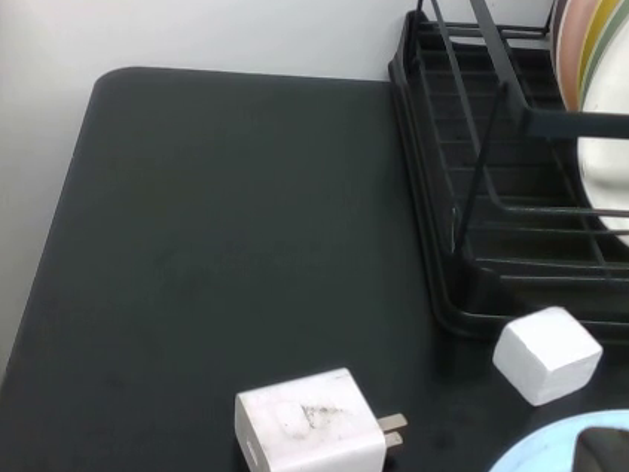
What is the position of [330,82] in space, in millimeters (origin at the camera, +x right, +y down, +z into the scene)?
(13, -119, 703)

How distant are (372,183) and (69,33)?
299 millimetres

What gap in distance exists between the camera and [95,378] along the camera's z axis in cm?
42.3

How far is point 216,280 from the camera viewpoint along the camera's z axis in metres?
0.49

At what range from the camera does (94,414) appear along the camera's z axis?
405 millimetres

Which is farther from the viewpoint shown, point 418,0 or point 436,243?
point 418,0

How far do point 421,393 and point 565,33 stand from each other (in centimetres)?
25.4

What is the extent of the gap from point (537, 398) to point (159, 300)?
0.653 feet

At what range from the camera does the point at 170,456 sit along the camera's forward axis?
1.280ft

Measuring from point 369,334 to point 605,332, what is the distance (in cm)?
12.5

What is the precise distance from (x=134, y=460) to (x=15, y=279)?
1.785ft

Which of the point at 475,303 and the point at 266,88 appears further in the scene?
the point at 266,88

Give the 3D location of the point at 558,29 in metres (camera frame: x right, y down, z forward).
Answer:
(0.152, -0.129, 0.572)

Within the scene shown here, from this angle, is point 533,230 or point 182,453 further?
point 533,230

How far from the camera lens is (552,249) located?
532 millimetres

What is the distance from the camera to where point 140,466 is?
384mm

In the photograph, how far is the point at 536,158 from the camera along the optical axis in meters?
0.62

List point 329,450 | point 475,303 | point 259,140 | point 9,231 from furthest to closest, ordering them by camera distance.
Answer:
point 9,231 → point 259,140 → point 475,303 → point 329,450

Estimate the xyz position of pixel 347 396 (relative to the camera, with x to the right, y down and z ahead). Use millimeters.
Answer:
(14, 69, 385)

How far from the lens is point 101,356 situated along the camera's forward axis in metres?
0.44

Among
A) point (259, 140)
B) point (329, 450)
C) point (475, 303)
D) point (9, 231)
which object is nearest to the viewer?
point (329, 450)

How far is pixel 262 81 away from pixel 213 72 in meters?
0.04

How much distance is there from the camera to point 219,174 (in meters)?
0.58
